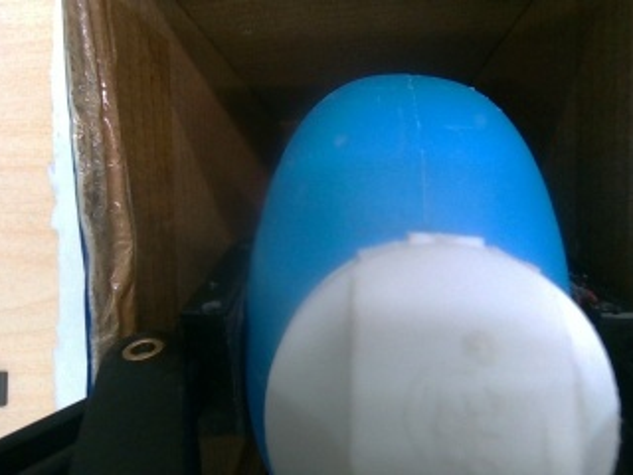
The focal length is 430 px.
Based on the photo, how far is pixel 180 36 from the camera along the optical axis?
10.5 cm

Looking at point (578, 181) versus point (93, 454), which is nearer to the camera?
point (93, 454)

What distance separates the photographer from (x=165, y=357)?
0.067 m

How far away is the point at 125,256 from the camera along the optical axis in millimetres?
79

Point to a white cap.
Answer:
[404, 297]

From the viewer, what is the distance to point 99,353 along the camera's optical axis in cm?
6.9

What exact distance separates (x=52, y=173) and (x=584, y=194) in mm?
284

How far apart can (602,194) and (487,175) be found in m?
0.031

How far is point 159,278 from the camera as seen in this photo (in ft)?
0.261

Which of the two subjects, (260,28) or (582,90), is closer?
(582,90)

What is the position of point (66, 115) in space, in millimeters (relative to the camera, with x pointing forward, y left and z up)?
(263, 147, 72)

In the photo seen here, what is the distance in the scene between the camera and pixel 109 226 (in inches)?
3.00

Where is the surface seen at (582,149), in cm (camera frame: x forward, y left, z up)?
(8.9, -5.8, 1.9)

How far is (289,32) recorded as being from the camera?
11.8 cm

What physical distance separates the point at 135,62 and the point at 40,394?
26.4 cm

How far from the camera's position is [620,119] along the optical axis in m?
0.076

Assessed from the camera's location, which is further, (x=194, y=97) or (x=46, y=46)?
(x=46, y=46)

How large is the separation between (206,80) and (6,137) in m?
0.231
